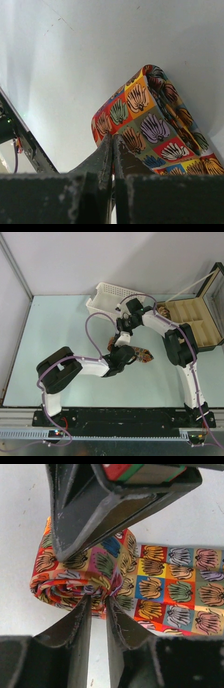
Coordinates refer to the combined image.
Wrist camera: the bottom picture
Q: Measured from the camera, is the surface at <73, 501> farther than the small coil @ <68, 578>? Answer yes or no.
A: No
Q: Depth estimate for the surface at <41, 491>, please. Report lengths in cm. Digits only.
A: 20.9
Q: How much distance separates the camera from the surface at <167, 564> (cm)? Digits only.
A: 17.2
Q: Find the depth of the surface at <100, 585>. Report lengths in cm. Digits only.
A: 12.3
Q: depth from camera for the surface at <148, 497>
Report lengths in cm. Digits only.
A: 7.2
Q: depth from camera for the surface at <103, 585>
Report lengths in cm. Digits only.
A: 12.2
